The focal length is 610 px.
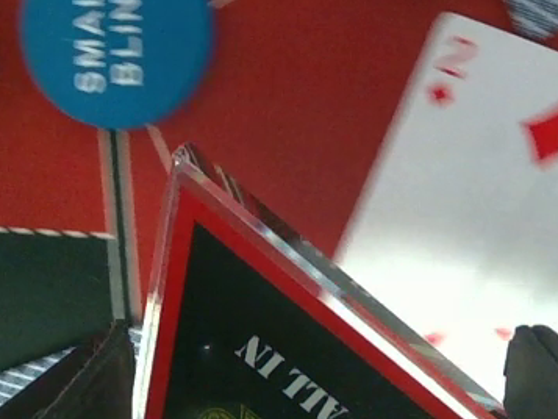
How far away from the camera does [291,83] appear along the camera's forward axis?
0.14 m

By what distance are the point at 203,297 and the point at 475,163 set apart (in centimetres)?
7.1

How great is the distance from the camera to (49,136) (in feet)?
0.51

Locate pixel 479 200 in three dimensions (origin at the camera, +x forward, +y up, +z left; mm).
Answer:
(134, 2, -44)

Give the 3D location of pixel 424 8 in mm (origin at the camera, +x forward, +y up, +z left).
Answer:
(131, 45, -32)

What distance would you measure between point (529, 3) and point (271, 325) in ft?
0.29

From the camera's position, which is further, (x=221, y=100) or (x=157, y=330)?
(x=221, y=100)

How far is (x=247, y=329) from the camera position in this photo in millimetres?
95

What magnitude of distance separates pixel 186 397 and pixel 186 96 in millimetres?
72

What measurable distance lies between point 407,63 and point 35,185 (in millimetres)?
99

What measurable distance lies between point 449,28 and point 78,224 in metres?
0.10

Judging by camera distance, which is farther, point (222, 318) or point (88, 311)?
point (88, 311)

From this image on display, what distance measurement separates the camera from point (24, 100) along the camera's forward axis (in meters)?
0.16

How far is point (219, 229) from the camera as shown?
90 mm

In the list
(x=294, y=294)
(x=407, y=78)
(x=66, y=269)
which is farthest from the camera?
(x=66, y=269)

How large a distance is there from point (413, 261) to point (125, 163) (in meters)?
0.07

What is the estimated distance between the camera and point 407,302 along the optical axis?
14.2 centimetres

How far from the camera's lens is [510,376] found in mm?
78

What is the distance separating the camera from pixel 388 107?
0.14m

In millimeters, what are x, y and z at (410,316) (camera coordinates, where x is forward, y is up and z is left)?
(142, -24, -30)

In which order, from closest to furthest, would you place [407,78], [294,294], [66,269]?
[294,294] → [407,78] → [66,269]

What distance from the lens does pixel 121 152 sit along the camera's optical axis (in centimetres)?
15.3

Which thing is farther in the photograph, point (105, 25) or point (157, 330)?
point (105, 25)
